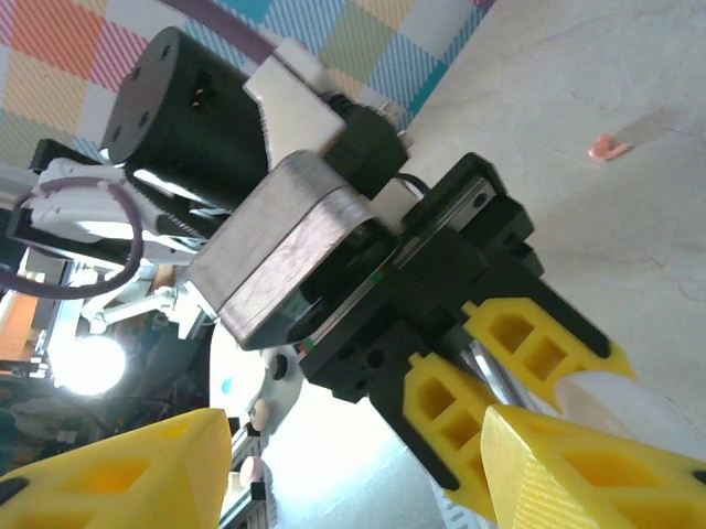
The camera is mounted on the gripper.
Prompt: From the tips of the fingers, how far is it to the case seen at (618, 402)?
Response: Approx. 0.056 meters.

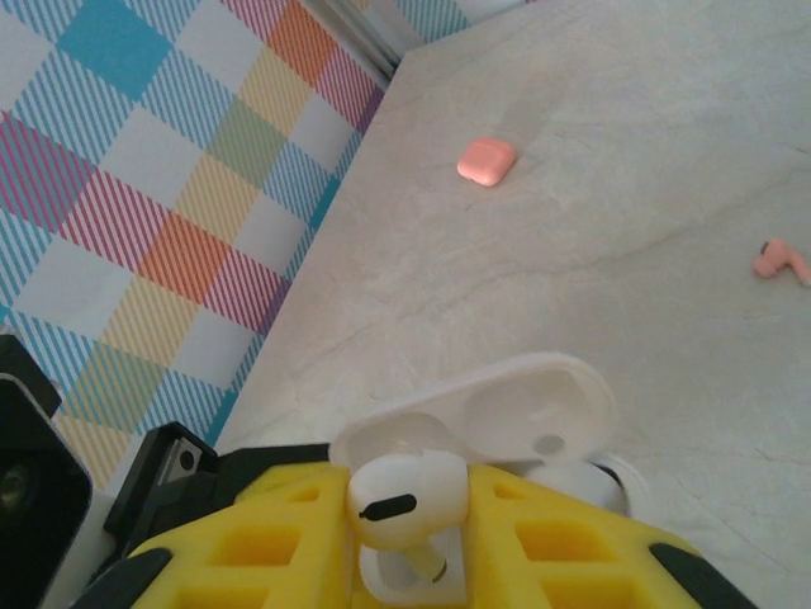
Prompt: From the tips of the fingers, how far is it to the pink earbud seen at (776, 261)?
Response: Approx. 0.291 meters.

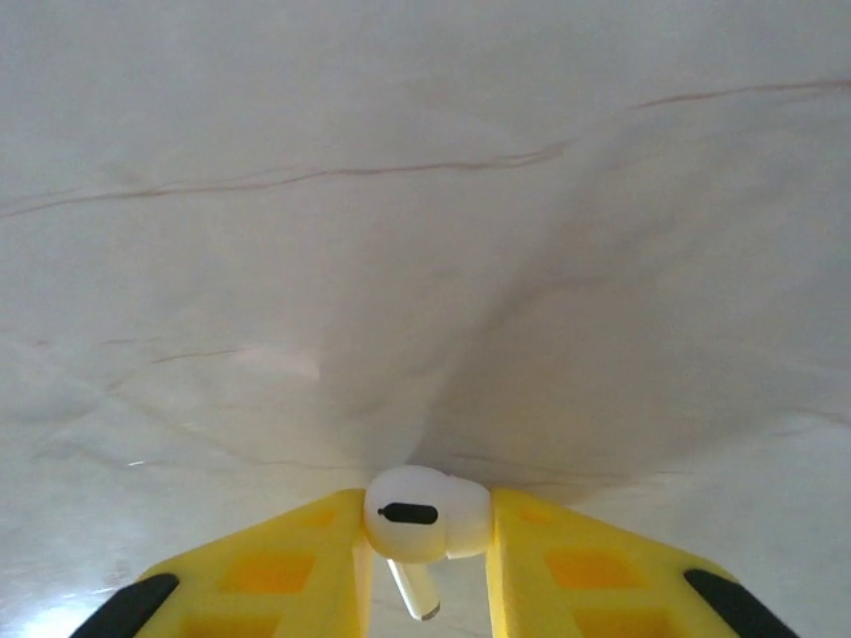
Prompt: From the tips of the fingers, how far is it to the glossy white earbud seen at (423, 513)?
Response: Approx. 0.009 meters.

